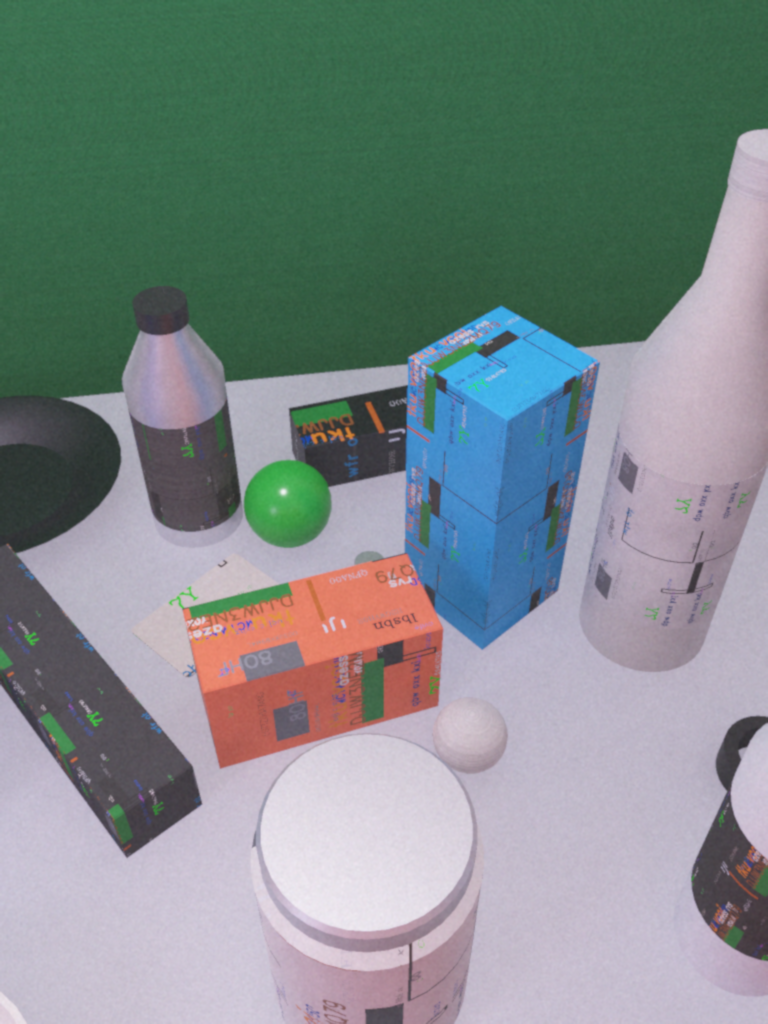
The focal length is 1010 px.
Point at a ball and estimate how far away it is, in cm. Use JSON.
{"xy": [287, 503], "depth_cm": 62.1}
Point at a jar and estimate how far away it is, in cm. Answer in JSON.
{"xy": [368, 883], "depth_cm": 35.4}
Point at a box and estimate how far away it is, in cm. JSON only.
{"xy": [315, 657], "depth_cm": 50.9}
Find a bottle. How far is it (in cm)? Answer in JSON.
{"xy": [688, 447], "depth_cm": 47.1}
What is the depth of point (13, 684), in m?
0.536
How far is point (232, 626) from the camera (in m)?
0.523
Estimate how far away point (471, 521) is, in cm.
54.1
